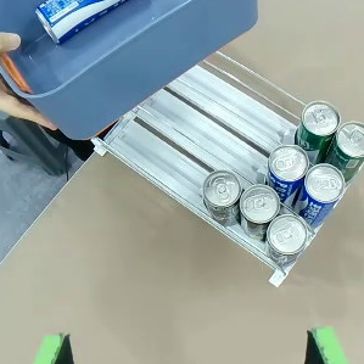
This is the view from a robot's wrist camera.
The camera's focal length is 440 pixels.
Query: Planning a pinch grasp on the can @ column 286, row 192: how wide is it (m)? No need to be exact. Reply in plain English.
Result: The physical width of the can @ column 286, row 192 comes out to 0.05 m.
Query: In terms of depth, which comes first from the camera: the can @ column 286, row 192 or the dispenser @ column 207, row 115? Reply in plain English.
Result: Of the can @ column 286, row 192 and the dispenser @ column 207, row 115, nearest the camera position is the can.
